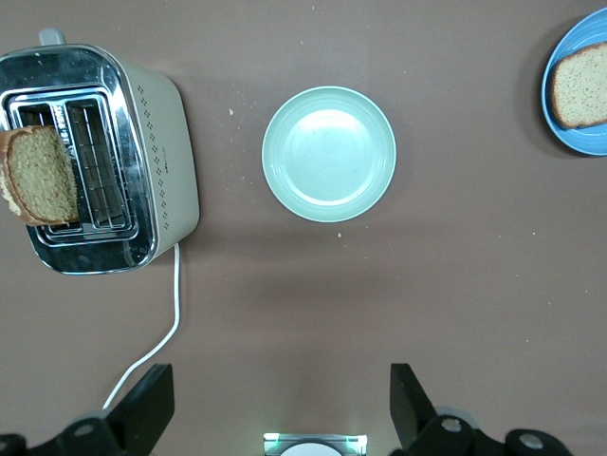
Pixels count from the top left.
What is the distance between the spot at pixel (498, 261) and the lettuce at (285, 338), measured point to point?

No lettuce in this image

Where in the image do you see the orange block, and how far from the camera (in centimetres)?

Orange block not visible

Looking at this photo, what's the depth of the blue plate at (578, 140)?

Approx. 53.8 cm

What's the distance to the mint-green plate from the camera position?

Approx. 56.4 cm

